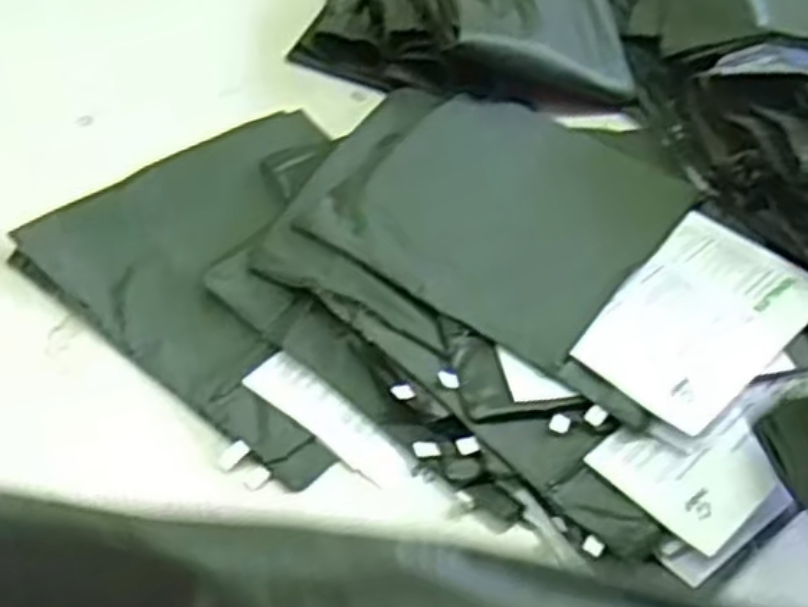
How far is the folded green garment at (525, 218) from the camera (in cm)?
76.3
